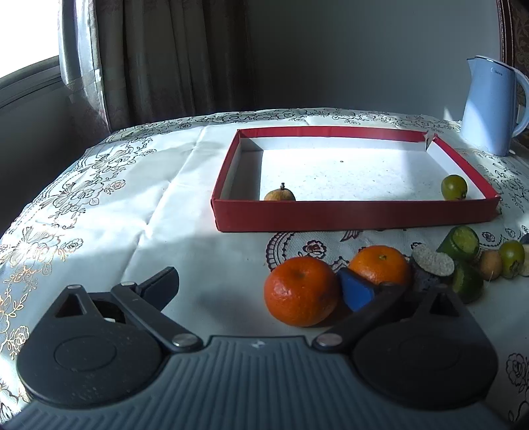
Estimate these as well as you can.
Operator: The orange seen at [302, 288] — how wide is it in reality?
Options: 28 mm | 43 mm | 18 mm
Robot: 43 mm
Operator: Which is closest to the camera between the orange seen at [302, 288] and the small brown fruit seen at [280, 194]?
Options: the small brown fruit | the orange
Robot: the orange
